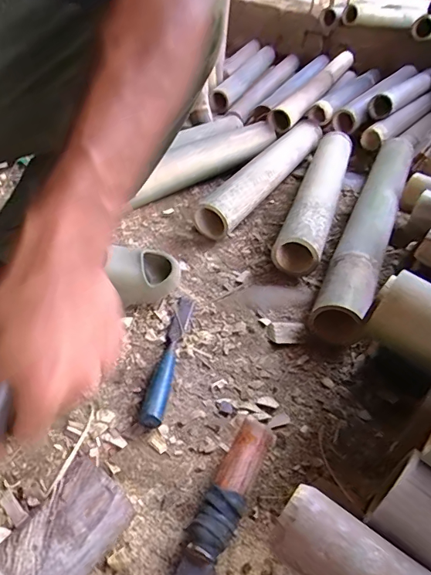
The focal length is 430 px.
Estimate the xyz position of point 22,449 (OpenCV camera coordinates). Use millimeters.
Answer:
(-205, 171, 458)

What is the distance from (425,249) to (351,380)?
20.6 centimetres

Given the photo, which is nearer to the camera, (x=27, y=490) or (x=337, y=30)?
(x=27, y=490)

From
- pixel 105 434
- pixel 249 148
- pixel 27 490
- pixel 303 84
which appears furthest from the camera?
pixel 303 84

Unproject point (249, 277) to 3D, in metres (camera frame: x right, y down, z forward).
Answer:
(0.056, -0.017, 0.709)

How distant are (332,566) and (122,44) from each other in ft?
1.22

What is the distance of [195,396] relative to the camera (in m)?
0.54

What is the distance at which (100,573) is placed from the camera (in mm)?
382

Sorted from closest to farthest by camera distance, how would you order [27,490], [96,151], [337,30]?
[96,151] < [27,490] < [337,30]

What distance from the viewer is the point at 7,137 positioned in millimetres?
405

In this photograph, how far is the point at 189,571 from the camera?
37.6 cm

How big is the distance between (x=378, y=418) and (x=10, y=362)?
44.5 centimetres

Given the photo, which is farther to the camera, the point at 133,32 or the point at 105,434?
the point at 105,434

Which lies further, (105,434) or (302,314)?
(302,314)

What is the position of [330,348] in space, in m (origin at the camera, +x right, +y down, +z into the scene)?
(0.161, 0.085, 0.607)

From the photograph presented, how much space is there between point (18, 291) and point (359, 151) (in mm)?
1006

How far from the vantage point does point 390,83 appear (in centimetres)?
120.0

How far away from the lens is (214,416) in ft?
1.71

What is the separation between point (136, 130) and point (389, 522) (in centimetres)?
34.7

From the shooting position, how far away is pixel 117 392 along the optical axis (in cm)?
53.0

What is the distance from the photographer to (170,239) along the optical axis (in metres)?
0.79

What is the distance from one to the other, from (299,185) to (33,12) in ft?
2.13

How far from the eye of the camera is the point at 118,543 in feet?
1.30
